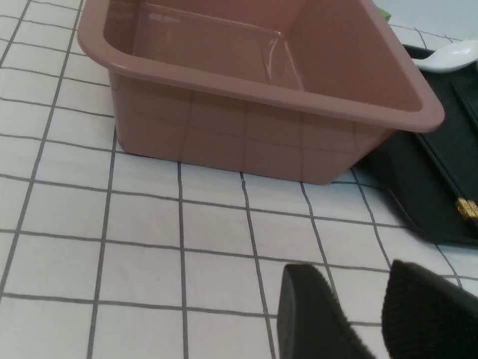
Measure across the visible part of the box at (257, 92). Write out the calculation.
Physical size: about 20.8 cm
Edge pixels: (111, 92), (433, 92)
Size in pixels = 433 - 111 = 322 px
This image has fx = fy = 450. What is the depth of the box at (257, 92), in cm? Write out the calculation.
Distance from the camera = focal length * physical size / size in pixels = 450 * 20.8 / 322 = 29.1 cm
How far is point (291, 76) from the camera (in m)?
0.440
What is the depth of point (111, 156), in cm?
31.7
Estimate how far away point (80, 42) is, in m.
0.244
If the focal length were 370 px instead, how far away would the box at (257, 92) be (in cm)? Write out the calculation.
Distance from the camera = focal length * physical size / size in pixels = 370 * 20.8 / 322 = 23.9 cm
